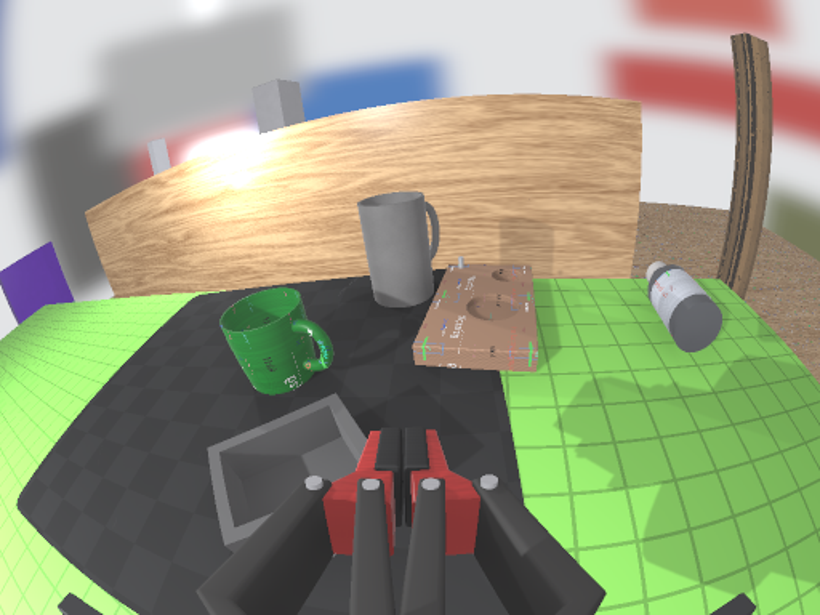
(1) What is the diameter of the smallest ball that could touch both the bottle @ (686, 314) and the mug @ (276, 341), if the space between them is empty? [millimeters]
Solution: 286
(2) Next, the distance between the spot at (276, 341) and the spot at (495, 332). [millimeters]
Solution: 174
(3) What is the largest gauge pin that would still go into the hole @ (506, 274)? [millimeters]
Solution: 34
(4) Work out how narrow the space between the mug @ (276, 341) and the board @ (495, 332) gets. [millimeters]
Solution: 63
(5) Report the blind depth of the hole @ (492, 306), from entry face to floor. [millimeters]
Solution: 7
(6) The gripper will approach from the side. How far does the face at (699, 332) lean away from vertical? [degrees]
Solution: 0
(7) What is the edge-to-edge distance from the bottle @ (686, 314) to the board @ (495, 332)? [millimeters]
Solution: 126
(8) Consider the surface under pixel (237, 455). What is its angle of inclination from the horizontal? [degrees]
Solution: 89
